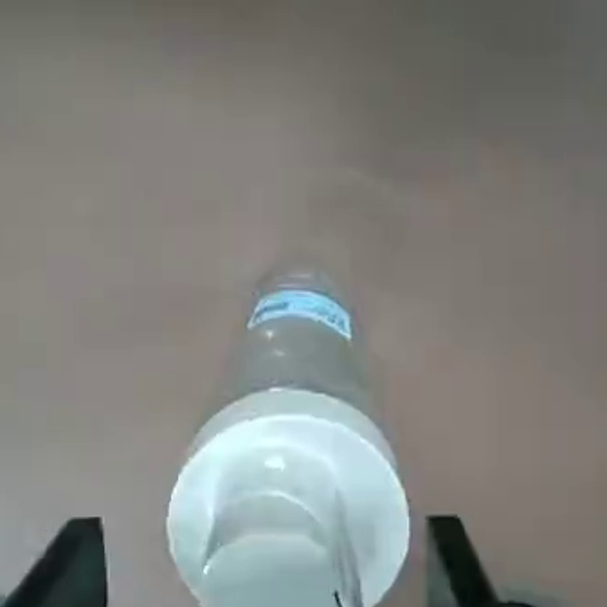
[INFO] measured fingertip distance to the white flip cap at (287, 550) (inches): 0.9
